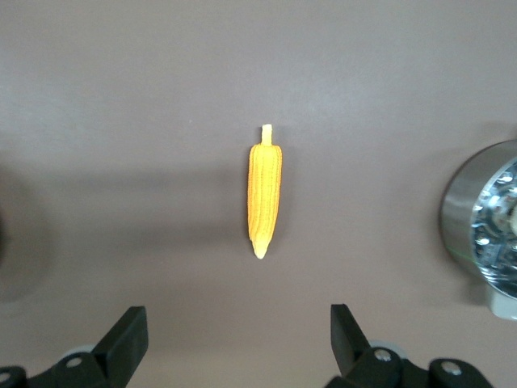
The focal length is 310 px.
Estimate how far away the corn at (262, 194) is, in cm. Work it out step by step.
Actual span ≈ 20.7 cm
Endpoints: (259, 259), (267, 125)
Span in pixels = √((267 − 259)² + (259 − 125)²) = 134 px
Depth = focal length × actual span ÷ span in pixels = 310 × 20.7 ÷ 134 = 47.9 cm
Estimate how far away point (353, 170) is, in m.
0.49
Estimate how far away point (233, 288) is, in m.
0.53
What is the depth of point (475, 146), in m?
0.48
